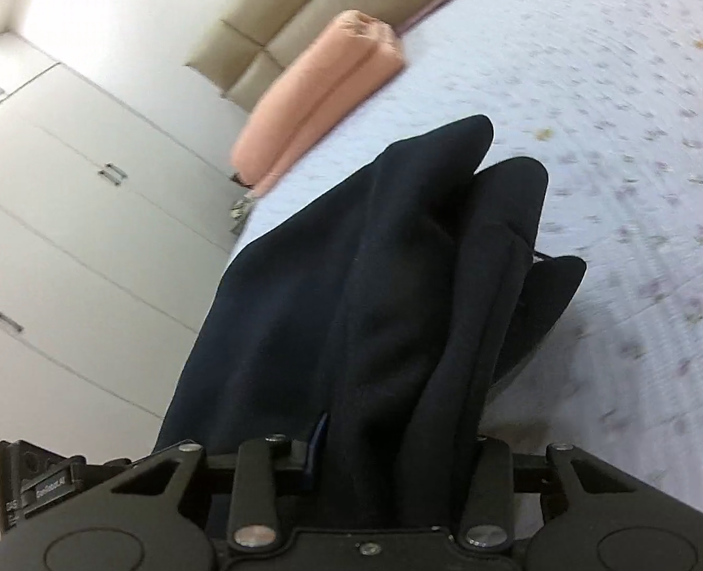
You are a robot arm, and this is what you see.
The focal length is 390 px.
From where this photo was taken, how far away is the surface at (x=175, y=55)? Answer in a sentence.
The depth of the surface at (x=175, y=55) is 1.6 metres.
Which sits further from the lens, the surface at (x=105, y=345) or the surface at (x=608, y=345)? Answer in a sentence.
Of the surface at (x=608, y=345) and the surface at (x=105, y=345), the one with the larger depth is the surface at (x=105, y=345).
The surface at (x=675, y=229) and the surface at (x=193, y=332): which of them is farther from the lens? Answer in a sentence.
Between the surface at (x=675, y=229) and the surface at (x=193, y=332), the one lying at greater depth is the surface at (x=193, y=332).
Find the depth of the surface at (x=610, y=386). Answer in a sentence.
Along the camera's viewing axis, the surface at (x=610, y=386) is 0.2 metres out.
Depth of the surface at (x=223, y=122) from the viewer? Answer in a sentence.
From the viewpoint of this photo, the surface at (x=223, y=122) is 1.9 metres away.
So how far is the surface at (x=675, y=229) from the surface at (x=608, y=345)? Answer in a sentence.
The straight-line distance between the surface at (x=675, y=229) and the surface at (x=608, y=345) is 0.1 metres.
